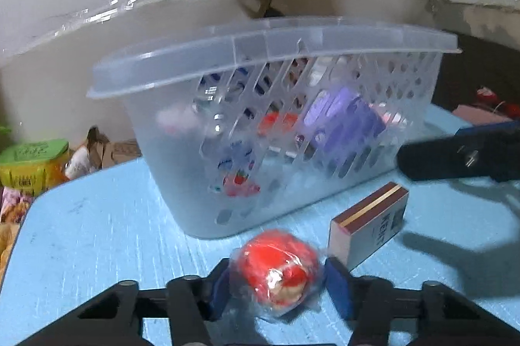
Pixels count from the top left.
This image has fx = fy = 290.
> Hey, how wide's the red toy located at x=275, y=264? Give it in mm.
39 mm
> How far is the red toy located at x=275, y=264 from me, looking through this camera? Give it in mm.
130 mm
